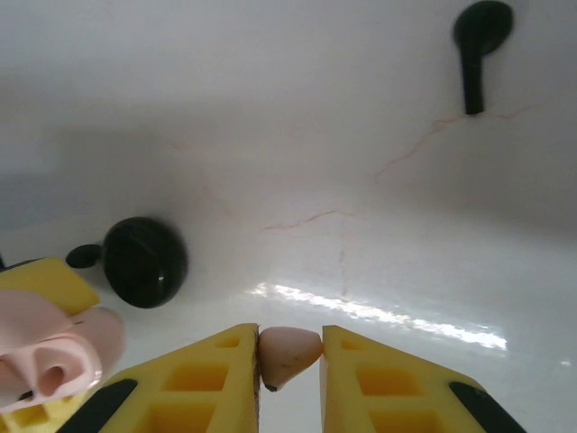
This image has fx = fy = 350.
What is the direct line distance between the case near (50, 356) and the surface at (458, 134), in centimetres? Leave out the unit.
14.9
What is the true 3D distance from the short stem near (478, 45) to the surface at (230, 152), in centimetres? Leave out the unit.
10.4
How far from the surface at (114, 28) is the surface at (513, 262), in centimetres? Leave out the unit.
20.9
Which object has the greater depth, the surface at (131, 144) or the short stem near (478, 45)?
surface at (131, 144)
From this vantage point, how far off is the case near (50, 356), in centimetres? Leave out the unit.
10.5
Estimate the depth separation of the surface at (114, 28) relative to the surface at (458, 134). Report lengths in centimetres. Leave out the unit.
5.6
